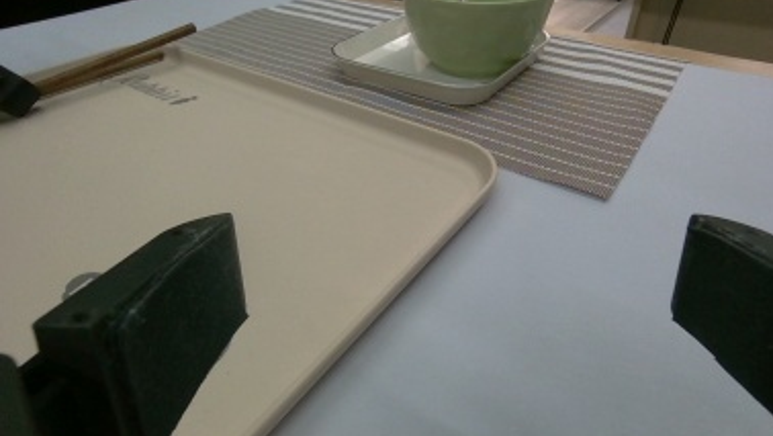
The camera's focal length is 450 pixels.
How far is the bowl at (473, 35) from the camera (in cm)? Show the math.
Real size ≈ 9.9 cm
Opposite edges: (410, 23), (542, 23)
Size in the image = 542 - 410 = 132 px
Distance = focal length * real size / size in the image = 450 * 9.9 / 132 = 33.8 cm
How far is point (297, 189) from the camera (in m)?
0.25
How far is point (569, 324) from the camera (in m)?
0.18
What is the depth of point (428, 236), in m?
0.22
